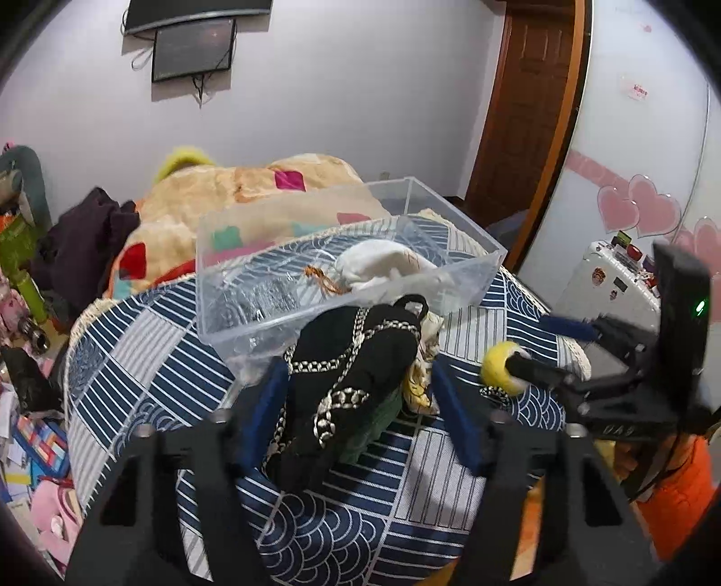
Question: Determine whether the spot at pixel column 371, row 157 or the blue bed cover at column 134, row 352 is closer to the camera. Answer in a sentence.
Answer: Of the spot at pixel column 371, row 157 and the blue bed cover at column 134, row 352, nearest the camera position is the blue bed cover at column 134, row 352.

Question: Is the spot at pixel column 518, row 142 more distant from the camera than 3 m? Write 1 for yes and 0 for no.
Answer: 0

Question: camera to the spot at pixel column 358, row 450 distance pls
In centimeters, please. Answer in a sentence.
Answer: The spot at pixel column 358, row 450 lies at roughly 15.4 cm from the camera.

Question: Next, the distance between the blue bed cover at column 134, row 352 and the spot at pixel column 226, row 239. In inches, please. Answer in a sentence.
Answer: The real-world distance between the blue bed cover at column 134, row 352 and the spot at pixel column 226, row 239 is approximately 6.2 in.

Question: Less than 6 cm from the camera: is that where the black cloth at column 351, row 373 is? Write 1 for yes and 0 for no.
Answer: 0

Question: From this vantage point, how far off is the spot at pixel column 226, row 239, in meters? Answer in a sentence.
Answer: The spot at pixel column 226, row 239 appears at a camera distance of 0.273 m.

